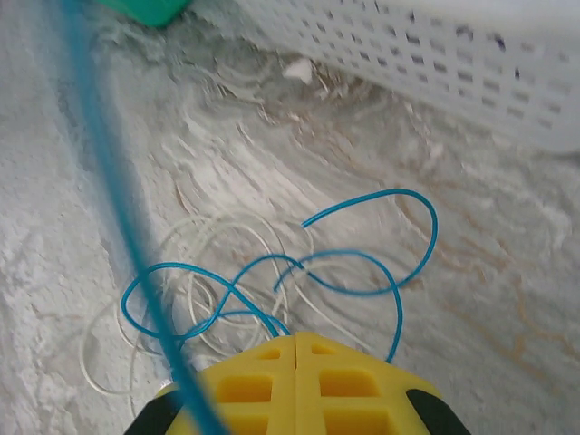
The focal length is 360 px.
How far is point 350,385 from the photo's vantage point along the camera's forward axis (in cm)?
7.2

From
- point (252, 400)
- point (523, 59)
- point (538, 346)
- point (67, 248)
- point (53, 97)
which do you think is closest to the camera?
point (252, 400)

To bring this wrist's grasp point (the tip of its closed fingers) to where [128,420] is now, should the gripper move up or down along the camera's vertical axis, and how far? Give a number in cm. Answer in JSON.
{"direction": "down", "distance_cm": 6.6}

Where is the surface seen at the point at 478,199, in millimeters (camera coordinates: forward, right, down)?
(165, 87, -8)

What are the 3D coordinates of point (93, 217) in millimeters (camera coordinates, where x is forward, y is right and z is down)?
(235, -132, 0)

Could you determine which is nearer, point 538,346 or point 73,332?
point 538,346

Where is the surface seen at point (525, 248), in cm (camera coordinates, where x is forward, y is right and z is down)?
(15.1, 10.1, 1.3)

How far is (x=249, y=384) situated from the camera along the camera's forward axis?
72 mm

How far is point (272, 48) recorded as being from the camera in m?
0.245

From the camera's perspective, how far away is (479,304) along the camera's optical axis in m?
0.148

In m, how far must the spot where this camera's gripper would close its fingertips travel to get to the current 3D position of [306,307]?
0.077

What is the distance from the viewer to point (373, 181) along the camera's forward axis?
184 mm

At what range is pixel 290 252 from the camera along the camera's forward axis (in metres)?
0.183

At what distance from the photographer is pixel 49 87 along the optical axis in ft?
1.023

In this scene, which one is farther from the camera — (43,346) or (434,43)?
(43,346)

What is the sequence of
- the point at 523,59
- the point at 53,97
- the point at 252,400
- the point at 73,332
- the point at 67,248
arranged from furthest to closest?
1. the point at 53,97
2. the point at 67,248
3. the point at 73,332
4. the point at 523,59
5. the point at 252,400

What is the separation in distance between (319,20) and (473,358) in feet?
0.530

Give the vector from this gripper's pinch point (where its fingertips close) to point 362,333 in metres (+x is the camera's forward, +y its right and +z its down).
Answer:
(0.065, 0.031, 0.016)

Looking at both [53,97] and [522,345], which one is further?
[53,97]

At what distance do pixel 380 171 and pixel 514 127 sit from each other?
0.203 ft

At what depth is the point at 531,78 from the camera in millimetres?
112

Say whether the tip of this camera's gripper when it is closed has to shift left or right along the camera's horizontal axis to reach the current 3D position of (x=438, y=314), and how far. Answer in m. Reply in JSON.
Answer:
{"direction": "right", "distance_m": 0.062}

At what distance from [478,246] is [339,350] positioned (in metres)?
0.107

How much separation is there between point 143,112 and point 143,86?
2.7cm

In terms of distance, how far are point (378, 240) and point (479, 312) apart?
0.053 metres

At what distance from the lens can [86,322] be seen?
205 mm

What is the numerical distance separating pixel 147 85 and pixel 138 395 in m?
0.216
